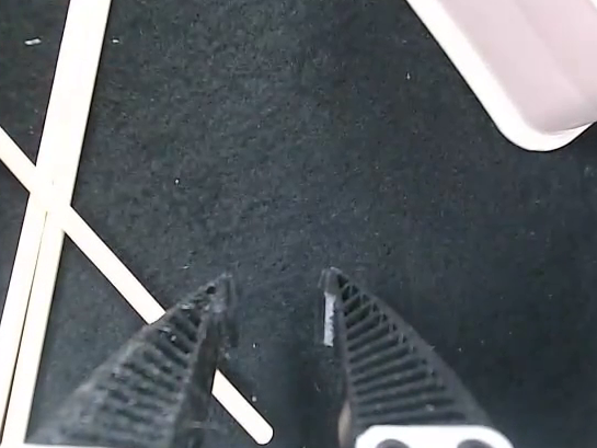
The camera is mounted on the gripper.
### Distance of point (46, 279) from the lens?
14.4 cm

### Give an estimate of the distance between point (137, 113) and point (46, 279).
5.7 cm

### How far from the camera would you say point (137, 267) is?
15.0 cm

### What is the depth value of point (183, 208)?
15.4 cm

